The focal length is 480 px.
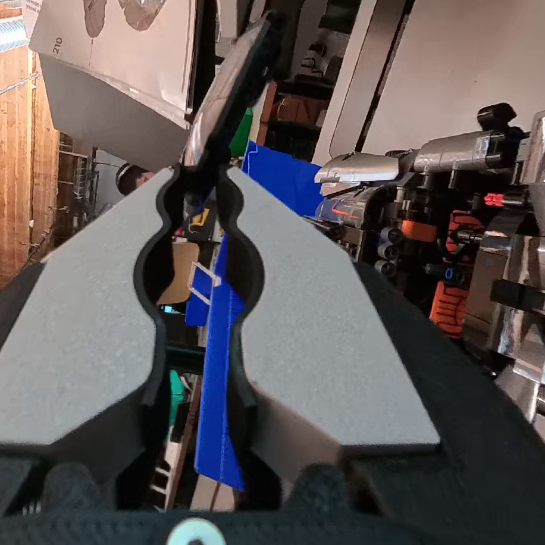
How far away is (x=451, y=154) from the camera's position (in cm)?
22.0

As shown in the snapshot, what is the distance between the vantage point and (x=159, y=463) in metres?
3.005

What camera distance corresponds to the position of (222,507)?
69.8 cm

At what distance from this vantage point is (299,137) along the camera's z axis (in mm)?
2059

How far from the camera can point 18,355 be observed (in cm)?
7.2

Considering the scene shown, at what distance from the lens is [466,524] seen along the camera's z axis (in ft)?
0.206

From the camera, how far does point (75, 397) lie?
68 mm

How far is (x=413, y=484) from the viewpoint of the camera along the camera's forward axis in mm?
66

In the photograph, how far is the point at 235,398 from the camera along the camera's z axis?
0.075 m
